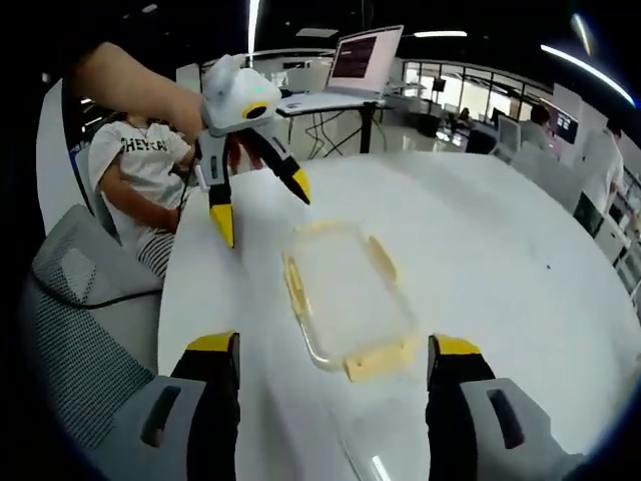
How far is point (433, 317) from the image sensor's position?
0.194 metres

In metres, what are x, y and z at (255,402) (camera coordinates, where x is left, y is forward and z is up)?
(0.061, 0.135, -0.133)

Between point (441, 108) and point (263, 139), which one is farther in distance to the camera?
point (441, 108)

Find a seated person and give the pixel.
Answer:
(140,169)

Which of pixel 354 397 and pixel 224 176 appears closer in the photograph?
pixel 354 397

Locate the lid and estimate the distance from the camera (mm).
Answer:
[346,301], 212 mm

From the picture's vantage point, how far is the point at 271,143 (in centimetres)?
23.5

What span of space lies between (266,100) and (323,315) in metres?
0.218

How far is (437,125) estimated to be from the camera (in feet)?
12.146

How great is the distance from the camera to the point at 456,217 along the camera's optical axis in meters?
0.325

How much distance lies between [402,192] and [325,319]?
0.943 ft

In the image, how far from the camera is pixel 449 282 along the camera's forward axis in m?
0.227

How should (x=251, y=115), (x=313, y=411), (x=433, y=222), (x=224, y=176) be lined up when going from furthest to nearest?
1. (x=433, y=222)
2. (x=224, y=176)
3. (x=251, y=115)
4. (x=313, y=411)

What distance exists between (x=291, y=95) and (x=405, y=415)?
0.819m

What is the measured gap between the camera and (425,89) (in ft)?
12.251

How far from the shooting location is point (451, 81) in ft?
10.760

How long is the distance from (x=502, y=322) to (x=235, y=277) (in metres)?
0.326

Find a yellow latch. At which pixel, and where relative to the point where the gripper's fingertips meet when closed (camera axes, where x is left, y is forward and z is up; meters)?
(380,360), offset (-0.033, 0.033, -0.045)

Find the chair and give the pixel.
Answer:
(80, 331)

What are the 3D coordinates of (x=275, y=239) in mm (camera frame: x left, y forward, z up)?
(71, 281, 6)

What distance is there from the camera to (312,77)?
3946 millimetres

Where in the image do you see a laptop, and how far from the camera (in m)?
(366, 65), 0.446 m
